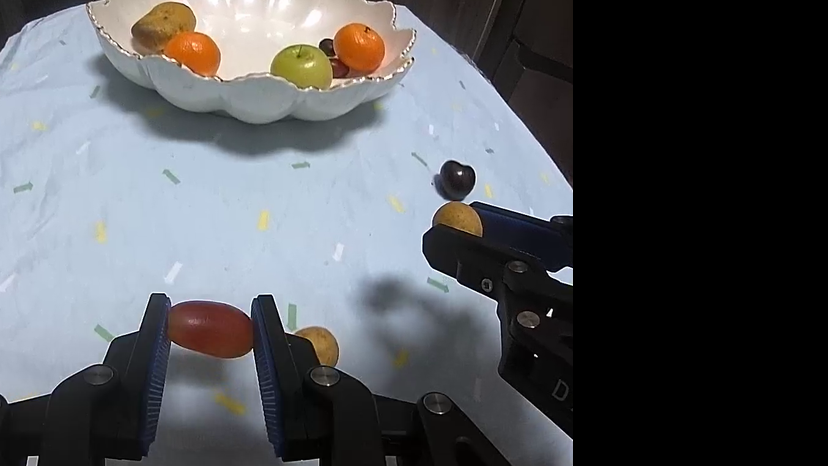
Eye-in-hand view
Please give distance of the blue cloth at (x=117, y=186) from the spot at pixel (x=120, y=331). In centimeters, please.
roughly 9.7 cm
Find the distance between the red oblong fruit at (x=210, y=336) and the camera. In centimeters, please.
roughly 10.6 cm
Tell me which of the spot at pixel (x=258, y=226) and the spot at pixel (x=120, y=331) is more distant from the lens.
the spot at pixel (x=258, y=226)
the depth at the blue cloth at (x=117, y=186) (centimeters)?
roughly 22.0 cm
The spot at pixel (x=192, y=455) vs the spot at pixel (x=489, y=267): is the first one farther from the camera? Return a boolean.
true
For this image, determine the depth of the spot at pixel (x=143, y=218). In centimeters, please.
roughly 21.0 cm
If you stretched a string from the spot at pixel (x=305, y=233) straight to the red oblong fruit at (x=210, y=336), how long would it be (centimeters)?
roughly 12.9 cm
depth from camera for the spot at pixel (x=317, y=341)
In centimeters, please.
roughly 16.6 cm
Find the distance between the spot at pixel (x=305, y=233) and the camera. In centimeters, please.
roughly 22.7 cm
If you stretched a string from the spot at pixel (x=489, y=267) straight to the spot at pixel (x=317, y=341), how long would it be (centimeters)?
roughly 8.2 cm
